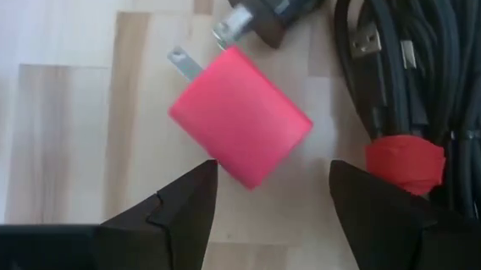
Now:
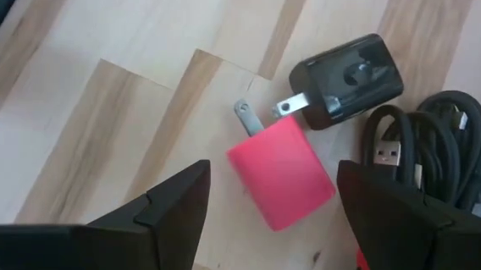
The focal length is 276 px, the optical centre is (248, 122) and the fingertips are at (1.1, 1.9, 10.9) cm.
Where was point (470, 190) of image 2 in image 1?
[480, 48]
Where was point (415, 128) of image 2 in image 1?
out of view
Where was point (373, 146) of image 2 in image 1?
[348, 40]
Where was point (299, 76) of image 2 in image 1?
out of view
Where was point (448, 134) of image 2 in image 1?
out of view
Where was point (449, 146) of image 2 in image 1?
[438, 4]
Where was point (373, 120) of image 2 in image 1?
[341, 10]
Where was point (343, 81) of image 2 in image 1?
out of view
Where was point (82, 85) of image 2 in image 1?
[13, 100]
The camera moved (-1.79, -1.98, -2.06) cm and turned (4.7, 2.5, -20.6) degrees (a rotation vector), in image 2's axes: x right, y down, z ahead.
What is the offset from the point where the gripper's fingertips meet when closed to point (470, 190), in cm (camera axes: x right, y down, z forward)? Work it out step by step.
Match in image 1: (480, 48)
Lens distortion: small
Without the rotation = (480, 48) rotated by (-4.7, -2.5, 20.6) degrees = (466, 154)
Disparity in y = 154 - 190 = -36 px
Pixels from centre = 154 - 122 = 32 px
Depth = (focal length * move down - pixels from centre * move ahead) / disparity = (276 * (-1.98) - 32 * (-2.06)) / (-36) = (-546.48 - (-65.92)) / (-36) = -480.56 / (-36) = 13.3 cm
Right of the camera = (x - centre x) * depth / focal length = (470 - 248) * 13.3 / 276 = 10.7 cm
Down from the camera = (y - centre y) * depth / focal length = (190 - 122) * 13.3 / 276 = 3.3 cm
Offset = (right, down, depth) - fingertips = (10.7, 3.3, 13.3) - (1.1, 1.9, 10.9) = (9.6, 1.4, 2.4) cm
Is that point where the fingertips would close? no
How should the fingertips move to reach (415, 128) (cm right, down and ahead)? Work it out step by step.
Match in image 1: out of view, so can't triangulate
Estimated depth: about 12.8 cm
Right of the camera = (x - centre x) * depth / focal length = (415 - 248) * 12.8 / 276 = 7.7 cm
Down from the camera = (y - centre y) * depth / focal length = (128 - 122) * 12.8 / 276 = 0.3 cm
Offset = (right, down, depth) - fingertips = (7.7, 0.3, 12.8) - (1.1, 1.9, 10.9) = (6.6, -1.6, 1.9) cm
Is that point where the fingertips would close? no
